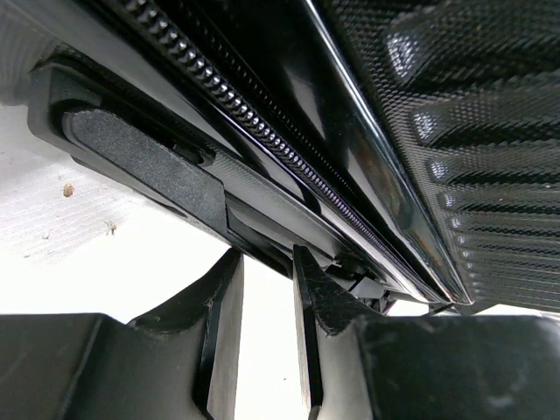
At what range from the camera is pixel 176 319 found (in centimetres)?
7.1

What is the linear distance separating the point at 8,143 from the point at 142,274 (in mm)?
80

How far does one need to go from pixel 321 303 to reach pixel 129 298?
0.12 m

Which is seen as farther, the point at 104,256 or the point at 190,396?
the point at 104,256

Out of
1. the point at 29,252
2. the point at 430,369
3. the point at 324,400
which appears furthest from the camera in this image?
the point at 29,252

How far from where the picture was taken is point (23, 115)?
0.13 m

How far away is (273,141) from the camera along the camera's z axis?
0.337ft

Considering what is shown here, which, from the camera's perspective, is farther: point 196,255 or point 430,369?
point 196,255

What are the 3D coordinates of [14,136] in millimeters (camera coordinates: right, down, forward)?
(-100, -29, 126)

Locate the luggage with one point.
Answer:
(455, 105)

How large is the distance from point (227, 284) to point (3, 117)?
4.15 inches

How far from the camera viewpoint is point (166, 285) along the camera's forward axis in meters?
0.19

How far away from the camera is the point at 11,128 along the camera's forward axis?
12.6 centimetres

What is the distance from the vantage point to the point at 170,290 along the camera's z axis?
18.9cm

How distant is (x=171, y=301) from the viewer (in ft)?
0.28

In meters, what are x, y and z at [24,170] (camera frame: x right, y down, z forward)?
(-0.099, -0.017, 0.130)

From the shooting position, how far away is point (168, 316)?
2.90 inches
